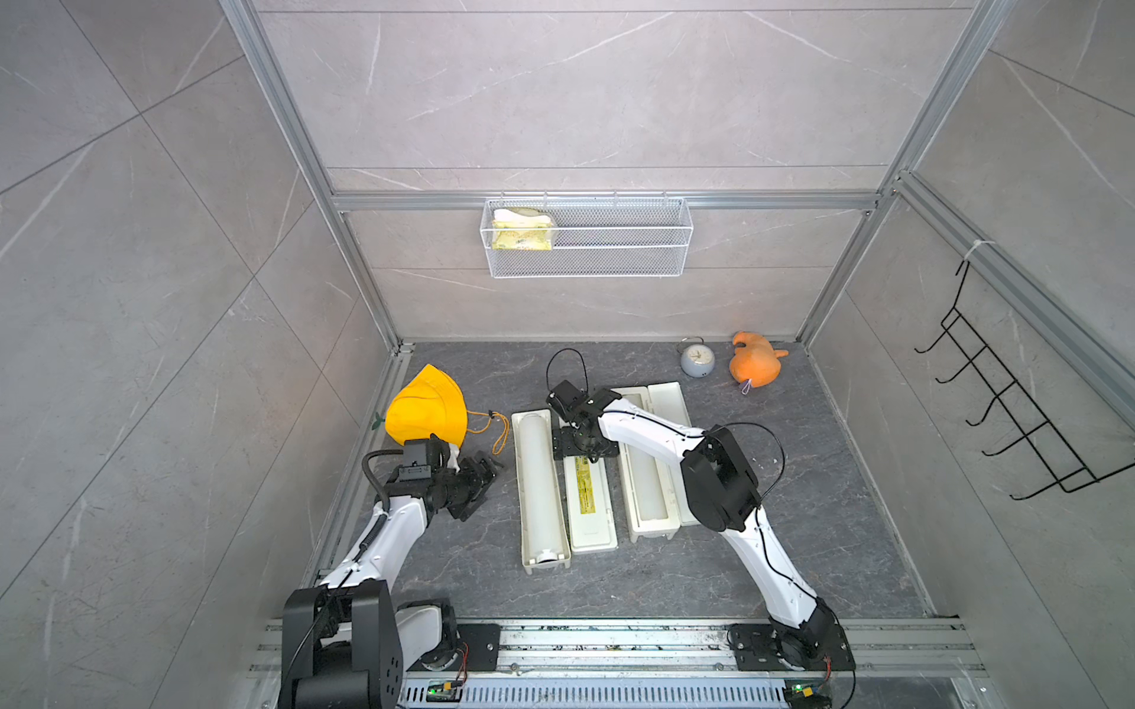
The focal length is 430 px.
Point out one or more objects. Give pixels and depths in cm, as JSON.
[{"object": "orange plush toy", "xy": [756, 362], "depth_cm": 107.7}, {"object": "small grey alarm clock", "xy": [697, 359], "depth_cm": 113.2}]
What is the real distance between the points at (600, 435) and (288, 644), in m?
0.483
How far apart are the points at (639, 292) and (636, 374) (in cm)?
22.0
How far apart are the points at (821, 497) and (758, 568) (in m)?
0.407
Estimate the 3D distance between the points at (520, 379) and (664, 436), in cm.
57.4
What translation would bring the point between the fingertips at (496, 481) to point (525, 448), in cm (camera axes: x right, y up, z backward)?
5.1, 5.7, -7.1
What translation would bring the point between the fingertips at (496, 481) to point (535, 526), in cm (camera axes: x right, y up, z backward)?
8.4, -7.7, 4.1
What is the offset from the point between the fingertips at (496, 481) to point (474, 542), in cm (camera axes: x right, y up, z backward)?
-4.4, -12.3, 0.3
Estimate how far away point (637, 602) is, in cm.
80.1
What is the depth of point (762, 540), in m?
0.619
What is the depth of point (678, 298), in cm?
116.3
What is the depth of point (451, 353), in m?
1.208
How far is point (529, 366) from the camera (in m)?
1.177
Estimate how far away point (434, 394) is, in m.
1.090
